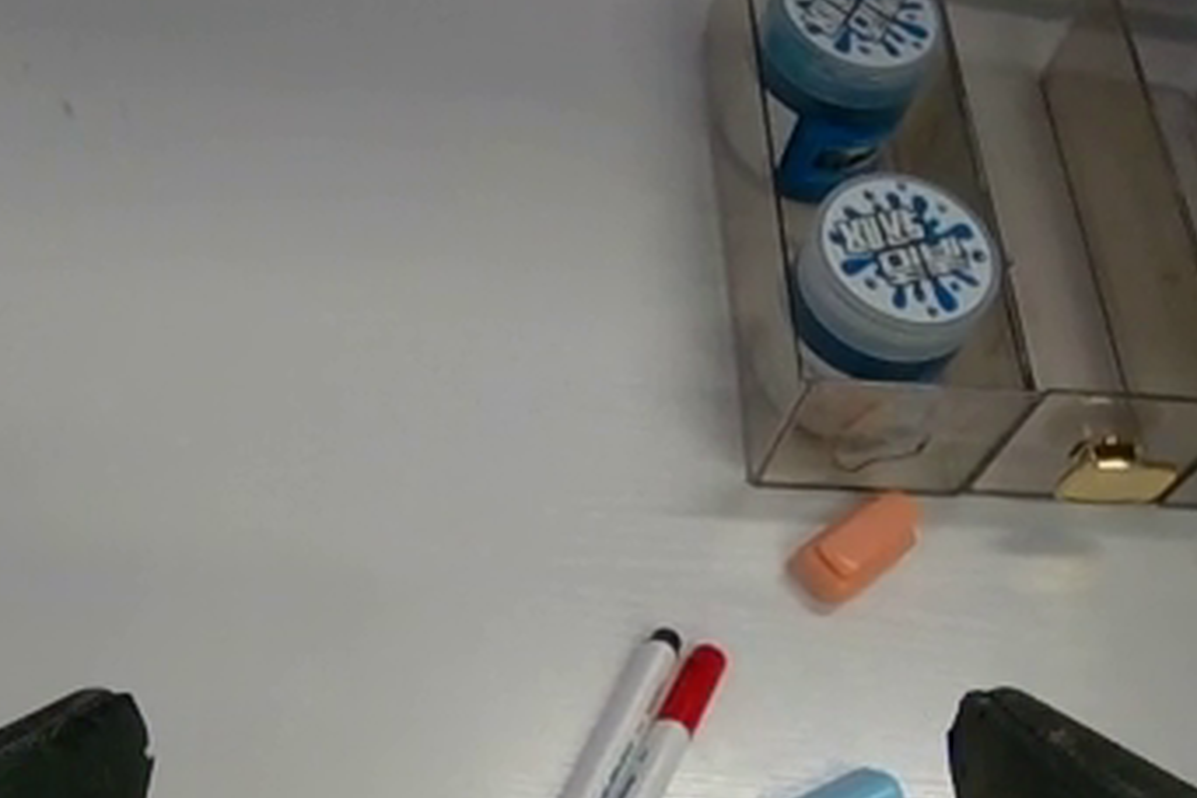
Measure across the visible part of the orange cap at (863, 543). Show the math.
True span ≈ 5.0 cm
Edge pixels: (801, 591), (915, 505)
Span in the image = sqrt((915 - 801)^2 + (591 - 505)^2) = 143 px
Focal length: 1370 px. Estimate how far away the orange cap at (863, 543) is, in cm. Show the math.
Depth = focal length * true span / span in the image = 1370 * 5.0 / 143 = 47.9 cm
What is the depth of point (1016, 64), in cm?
60.3
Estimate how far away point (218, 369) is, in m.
0.457
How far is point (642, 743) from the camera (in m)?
0.420
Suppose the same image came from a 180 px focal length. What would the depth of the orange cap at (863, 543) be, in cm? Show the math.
Depth = focal length * true span / span in the image = 180 * 5.0 / 143 = 6.3 cm
